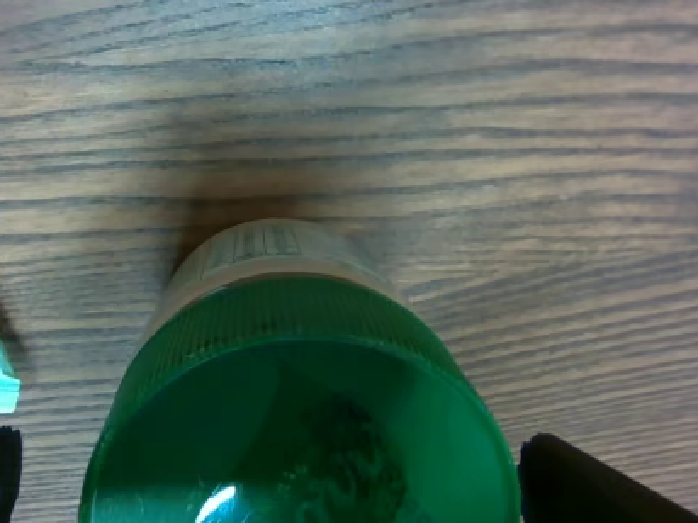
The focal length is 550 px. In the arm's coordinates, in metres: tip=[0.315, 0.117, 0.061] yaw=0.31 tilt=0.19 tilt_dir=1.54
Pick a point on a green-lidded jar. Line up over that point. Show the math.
Green-lidded jar: at (301, 447)
Going straight down, the gripper lands at: (270, 460)
Error right in the image ~ 0.003 m
Error up in the image ~ 0.013 m
Image right, in the arm's axes = (cos(yaw), sin(yaw)) = (cos(0.31), sin(0.31)) = (0.952, 0.305)
Image up, in the arm's axes = (-sin(yaw), cos(yaw)) = (-0.305, 0.952)
Move = error right * image right + error up * image up = 0.003 * (0.952, 0.305) + 0.013 * (-0.305, 0.952) = (-0.001, 0.013) m
Goal = tip + move = (0.315, 0.117) + (-0.001, 0.013) = (0.314, 0.130) m
Length of the move = sqrt((-0.001)**2 + 0.013**2) = 0.013 m
Lined up to begin with (within 0.02 m)? 0.013 < 0.02, so yes
